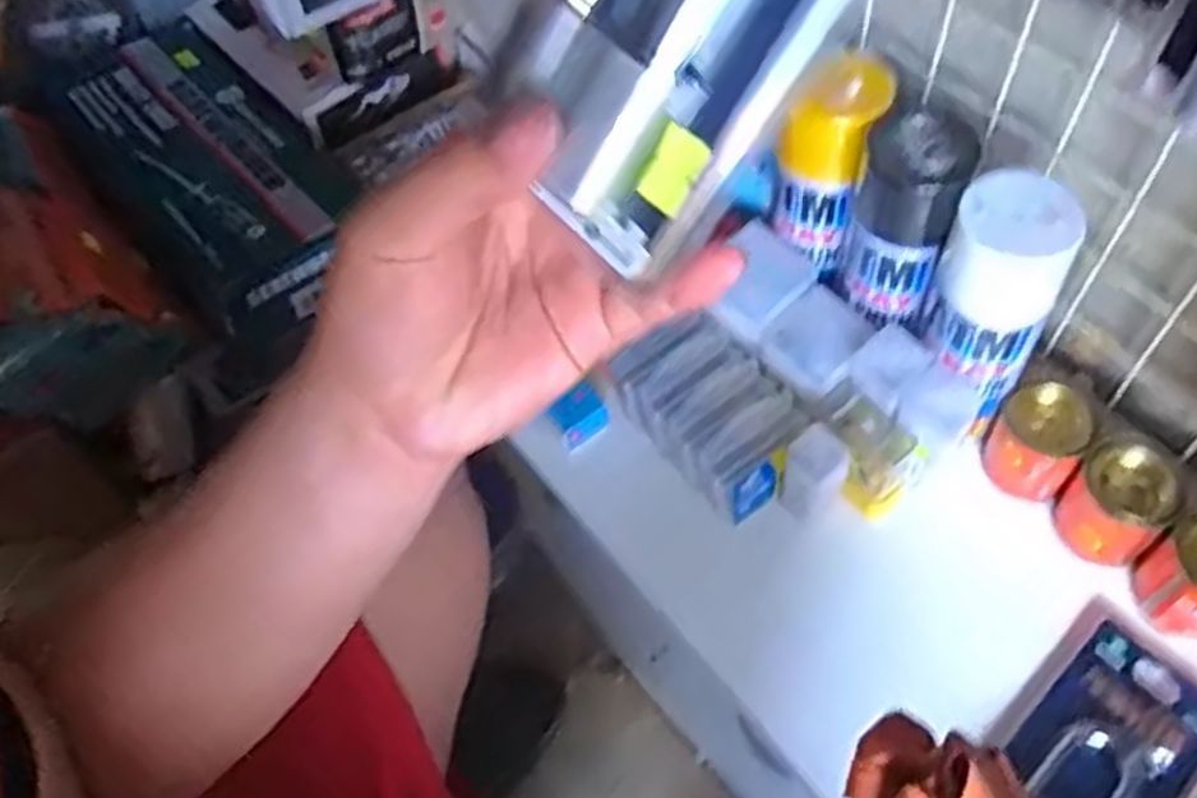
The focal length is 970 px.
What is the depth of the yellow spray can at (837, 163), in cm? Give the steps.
Opposite edges: (863, 51), (792, 247)
True size ≈ 13.1 cm
Apparent size = √((863 − 792)² + (247 − 51)²) = 208 px
Distance = focal length × true size / apparent size = 970 × 13.1 / 208 = 61.1 cm
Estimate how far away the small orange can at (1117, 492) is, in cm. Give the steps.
Opposite edges: (1156, 450), (1079, 558)
True size ≈ 8.0 cm
Apparent size = √((1156 − 1079)² + (558 − 450)²) = 133 px
Distance = focal length × true size / apparent size = 970 × 8.0 / 133 = 58.3 cm
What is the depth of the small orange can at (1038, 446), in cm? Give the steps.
Opposite edges: (1072, 381), (1004, 493)
True size ≈ 8.2 cm
Apparent size = √((1072 − 1004)² + (493 − 381)²) = 131 px
Distance = focal length × true size / apparent size = 970 × 8.2 / 131 = 60.7 cm
